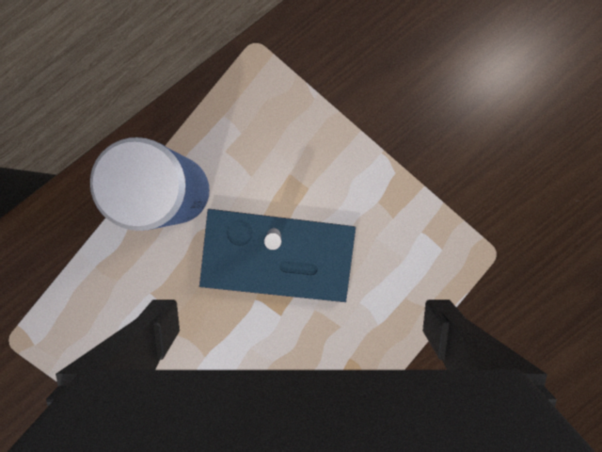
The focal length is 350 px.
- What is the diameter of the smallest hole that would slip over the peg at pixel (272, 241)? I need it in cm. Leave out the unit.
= 1.5
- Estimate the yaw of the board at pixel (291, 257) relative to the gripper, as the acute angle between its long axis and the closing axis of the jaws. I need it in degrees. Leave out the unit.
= 7
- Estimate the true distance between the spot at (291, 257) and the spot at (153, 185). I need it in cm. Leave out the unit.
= 16.3
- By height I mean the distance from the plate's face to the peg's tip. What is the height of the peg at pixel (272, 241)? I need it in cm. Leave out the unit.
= 6.7
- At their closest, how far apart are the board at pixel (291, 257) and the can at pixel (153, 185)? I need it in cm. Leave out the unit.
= 0.5
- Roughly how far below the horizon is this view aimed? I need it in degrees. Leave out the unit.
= 85
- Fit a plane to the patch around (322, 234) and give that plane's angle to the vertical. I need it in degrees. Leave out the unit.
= 90
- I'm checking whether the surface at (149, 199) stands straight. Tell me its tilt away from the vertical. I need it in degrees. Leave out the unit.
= 90
